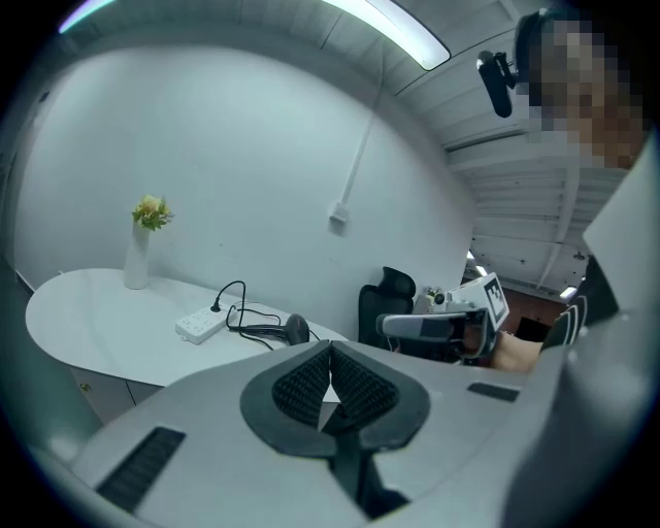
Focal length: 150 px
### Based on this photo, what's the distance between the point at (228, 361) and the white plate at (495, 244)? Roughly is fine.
There isn't a white plate in this view.

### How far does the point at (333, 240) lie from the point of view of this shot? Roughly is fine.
approx. 88 cm

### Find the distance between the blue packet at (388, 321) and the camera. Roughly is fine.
This photo doesn't show any blue packet.

